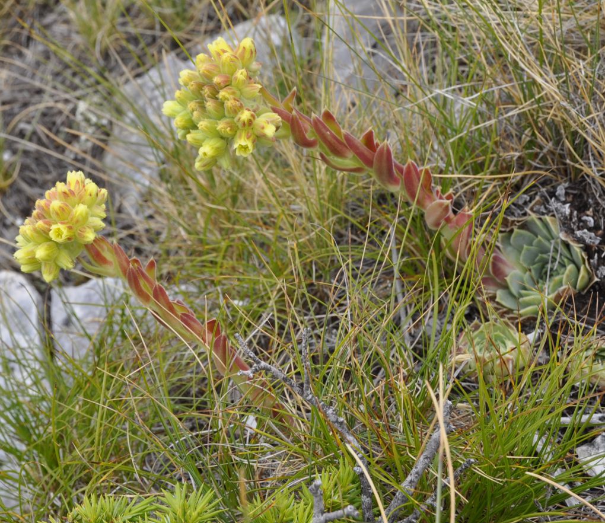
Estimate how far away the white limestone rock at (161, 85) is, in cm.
100.8
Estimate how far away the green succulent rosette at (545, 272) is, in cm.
76.5
